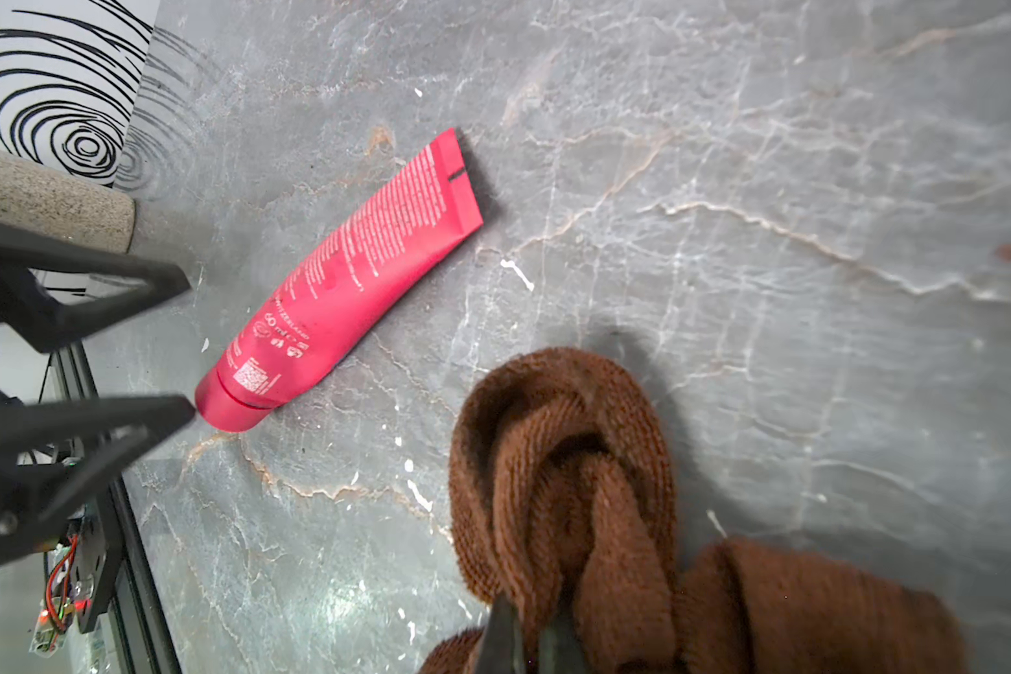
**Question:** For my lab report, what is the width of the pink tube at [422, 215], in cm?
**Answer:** about 3 cm

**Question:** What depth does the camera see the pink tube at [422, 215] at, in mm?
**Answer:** about 139 mm

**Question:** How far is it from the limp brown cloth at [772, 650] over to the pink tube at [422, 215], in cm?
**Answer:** about 13 cm

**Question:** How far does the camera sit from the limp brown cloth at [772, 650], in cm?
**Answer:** about 7 cm

